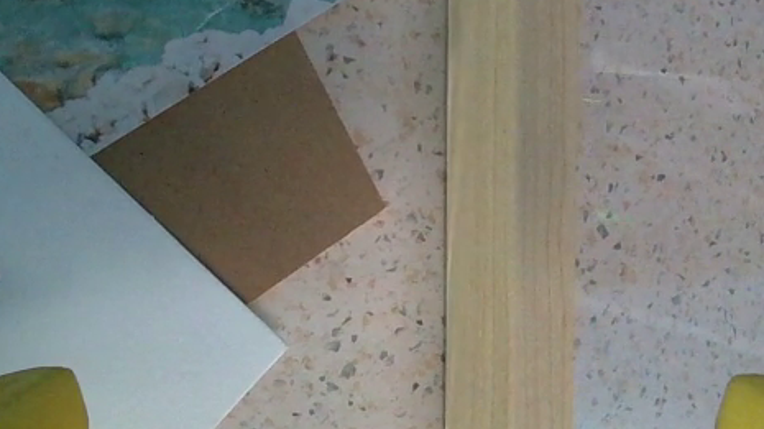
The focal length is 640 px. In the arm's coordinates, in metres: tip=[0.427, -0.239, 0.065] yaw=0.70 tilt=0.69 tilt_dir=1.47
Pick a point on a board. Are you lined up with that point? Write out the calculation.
Board: pixel (242, 181)
Spot straight below the gripper: (282, 331)
Error right in the image ≈ -0.008 m
Error up in the image ≈ 0.031 m
Image right, in the arm's axes = (cos(yaw), sin(yaw)) = (cos(0.70), sin(0.70)) = (0.765, 0.644)
Image up, in the arm's axes = (-sin(yaw), cos(yaw)) = (-0.644, 0.765)
Move = error right * image right + error up * image up = -0.008 * (0.765, 0.644) + 0.031 * (-0.644, 0.765) = (-0.026, 0.019) m
Goal = tip + move = (0.427, -0.239) + (-0.026, 0.019) = (0.401, -0.220) m
Length of the move = sqrt((-0.026)^2 + 0.019^2) = 0.032 m
Lined up (within 0.02 m)? 0.032 >= 0.02, so no
